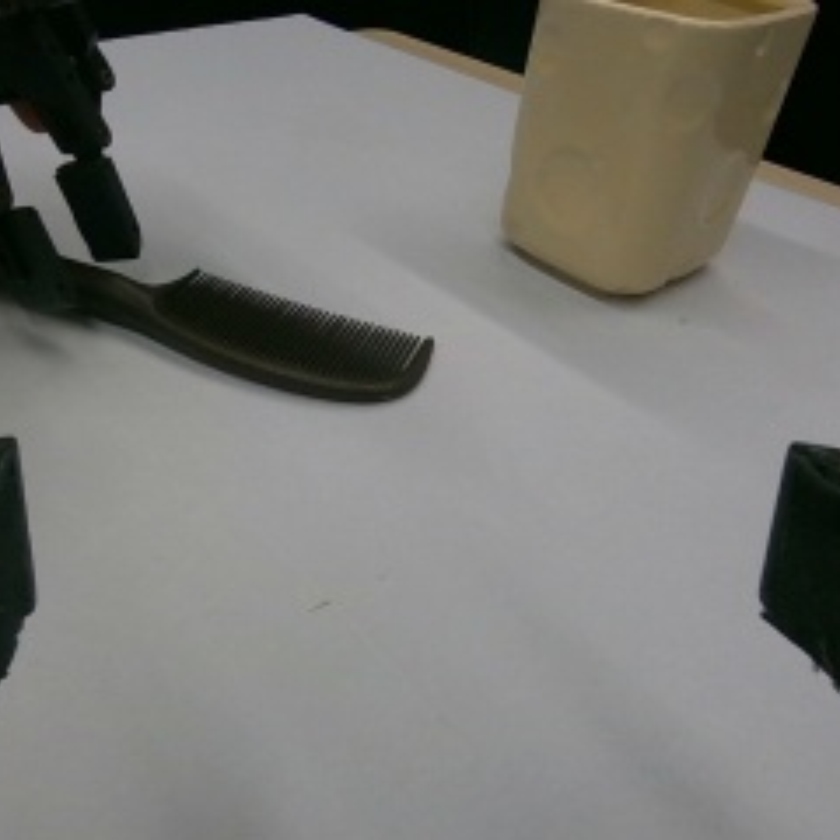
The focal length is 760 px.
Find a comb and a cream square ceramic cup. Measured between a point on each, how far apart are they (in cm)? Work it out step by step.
Comb: at (320, 355), depth: about 27.3 cm
Cream square ceramic cup: at (659, 75), depth: about 26.3 cm
Offset across the image: about 15.3 cm
Depth offset = 27.3 - 26.3 = 1.0 cm
Distance = sqrt(offset across the image^2 + depth offset^2) = sqrt(15.3^2 + 1.0^2) = 15.3 cm
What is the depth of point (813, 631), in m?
0.08
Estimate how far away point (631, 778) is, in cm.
16.6
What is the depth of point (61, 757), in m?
0.17
